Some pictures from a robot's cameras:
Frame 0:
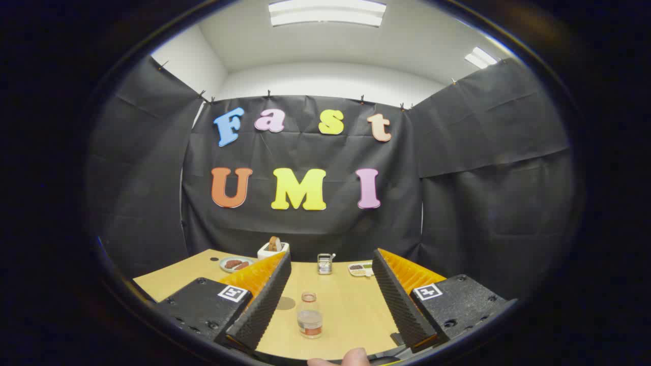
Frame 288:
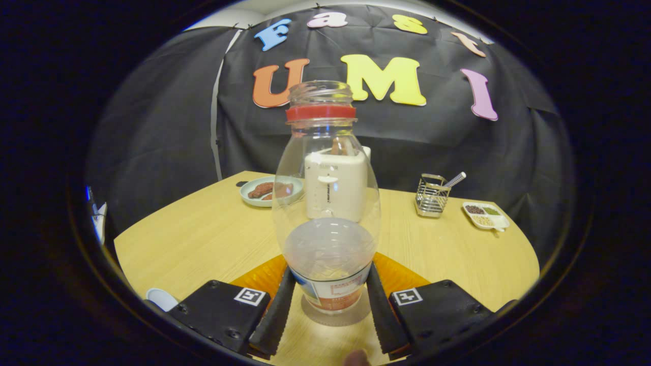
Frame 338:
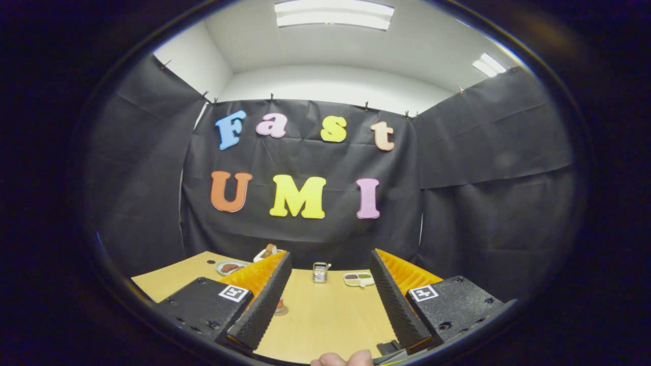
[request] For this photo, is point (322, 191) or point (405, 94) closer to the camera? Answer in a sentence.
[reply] The nearer to the camera, of point (322, 191) and point (405, 94), is point (322, 191).
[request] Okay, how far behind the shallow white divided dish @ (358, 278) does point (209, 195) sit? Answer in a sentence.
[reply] Relative to the camera, point (209, 195) is deeper than the shallow white divided dish @ (358, 278) by 324 millimetres.
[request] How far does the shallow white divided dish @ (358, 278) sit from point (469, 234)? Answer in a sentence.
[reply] The real-world distance between point (469, 234) and the shallow white divided dish @ (358, 278) is approximately 667 millimetres.
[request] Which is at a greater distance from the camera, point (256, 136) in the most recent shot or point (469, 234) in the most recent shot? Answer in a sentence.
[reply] Comparing point (469, 234) in the most recent shot and point (256, 136) in the most recent shot, the more distant object is point (256, 136) in the most recent shot.
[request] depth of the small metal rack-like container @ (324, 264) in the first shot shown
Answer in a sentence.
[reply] Seen from the camera, the small metal rack-like container @ (324, 264) in the first shot shown lies at a depth of 744 millimetres.
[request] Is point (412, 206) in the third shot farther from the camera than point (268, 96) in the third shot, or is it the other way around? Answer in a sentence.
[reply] In terms of distance to the camera, between point (412, 206) in the third shot and point (268, 96) in the third shot the larger belongs to point (268, 96) in the third shot.
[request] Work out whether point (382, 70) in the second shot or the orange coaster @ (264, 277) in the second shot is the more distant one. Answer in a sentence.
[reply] Out of point (382, 70) in the second shot and the orange coaster @ (264, 277) in the second shot, the one further from the camera is point (382, 70) in the second shot.
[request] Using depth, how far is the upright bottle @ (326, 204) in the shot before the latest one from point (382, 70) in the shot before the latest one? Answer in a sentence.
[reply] A string stretched from the upright bottle @ (326, 204) in the shot before the latest one to point (382, 70) in the shot before the latest one would measure 729 millimetres.
